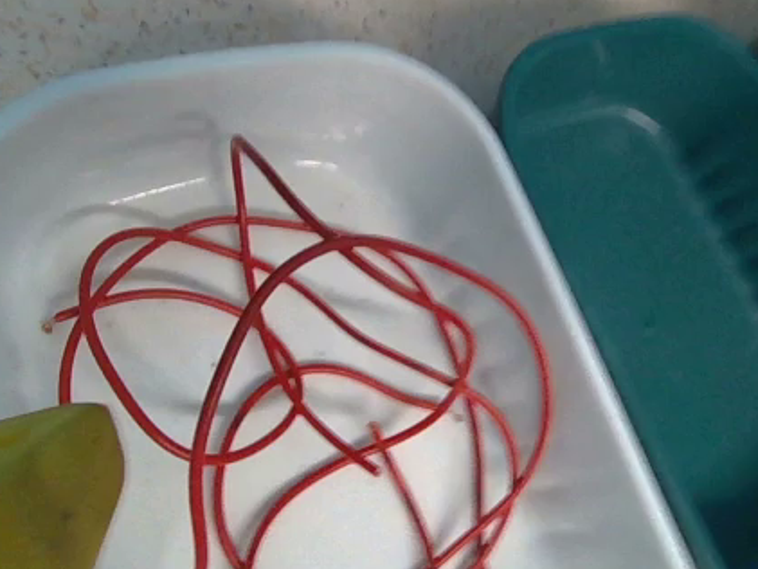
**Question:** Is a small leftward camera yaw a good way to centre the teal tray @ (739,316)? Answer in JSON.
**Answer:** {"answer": "no"}

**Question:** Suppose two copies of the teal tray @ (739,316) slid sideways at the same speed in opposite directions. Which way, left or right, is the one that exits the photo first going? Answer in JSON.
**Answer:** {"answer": "right"}

